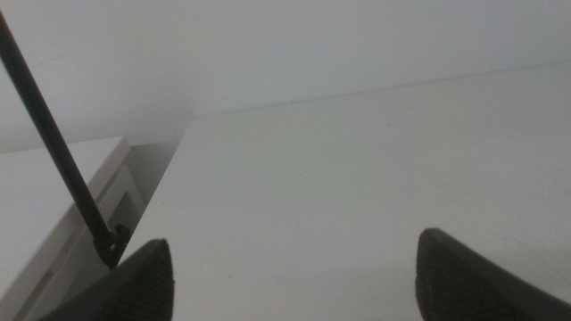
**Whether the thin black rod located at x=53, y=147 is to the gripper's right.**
Nope.

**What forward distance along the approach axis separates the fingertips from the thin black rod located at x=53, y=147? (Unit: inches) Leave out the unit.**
11.1

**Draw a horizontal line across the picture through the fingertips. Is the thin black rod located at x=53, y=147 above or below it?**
Above.

